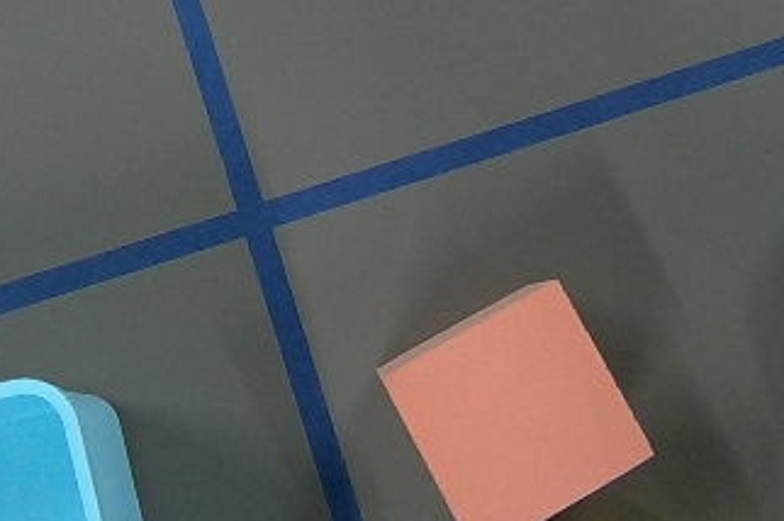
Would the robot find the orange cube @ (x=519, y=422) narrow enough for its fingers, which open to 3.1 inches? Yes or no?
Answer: yes
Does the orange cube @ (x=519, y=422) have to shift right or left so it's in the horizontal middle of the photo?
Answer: left
